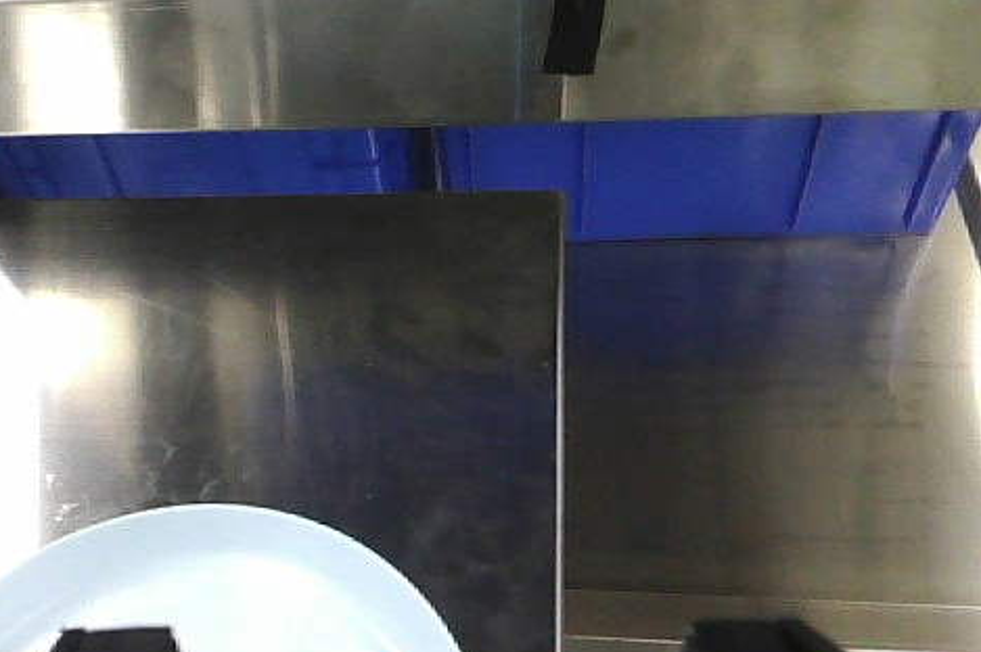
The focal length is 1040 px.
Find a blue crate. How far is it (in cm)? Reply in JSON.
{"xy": [793, 172], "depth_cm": 91.7}
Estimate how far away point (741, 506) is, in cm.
81.1
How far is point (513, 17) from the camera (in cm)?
36.1
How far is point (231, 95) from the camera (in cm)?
39.7
